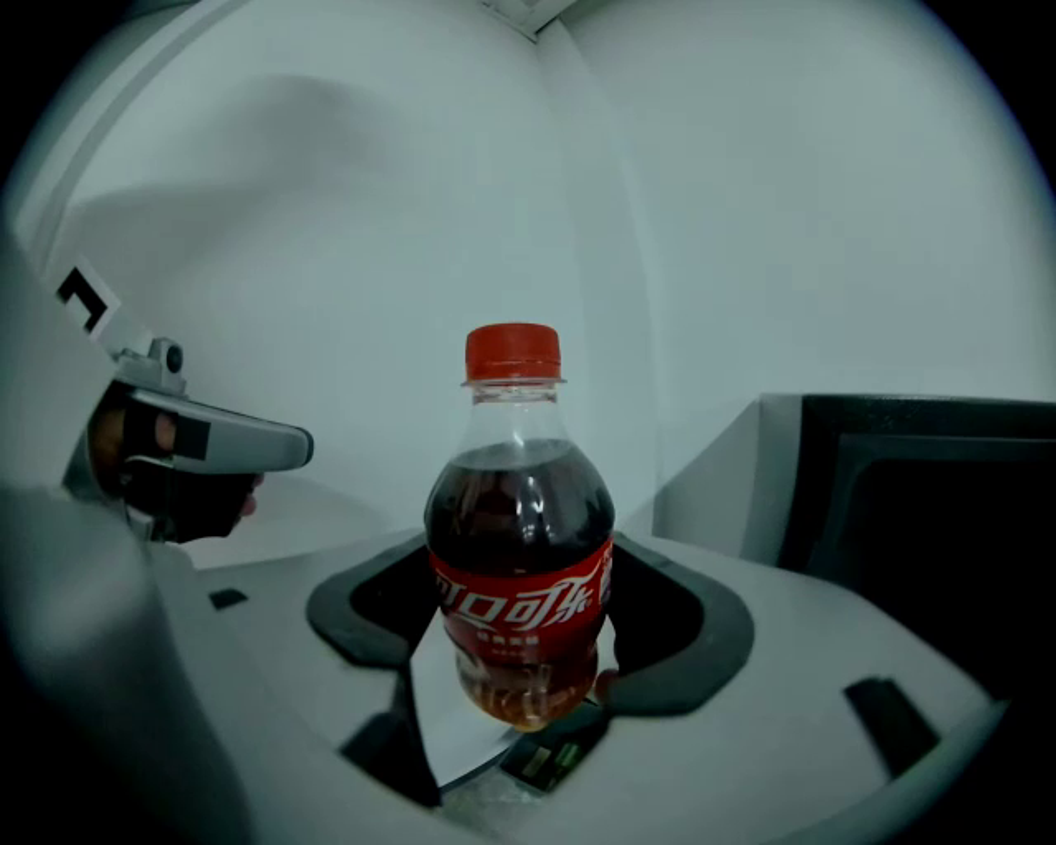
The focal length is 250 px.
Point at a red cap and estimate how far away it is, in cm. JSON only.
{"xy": [504, 350], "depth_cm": 6.4}
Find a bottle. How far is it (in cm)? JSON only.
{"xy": [518, 512], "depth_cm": 5.8}
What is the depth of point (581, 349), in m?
0.510
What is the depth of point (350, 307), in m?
0.231
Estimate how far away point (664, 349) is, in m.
0.434
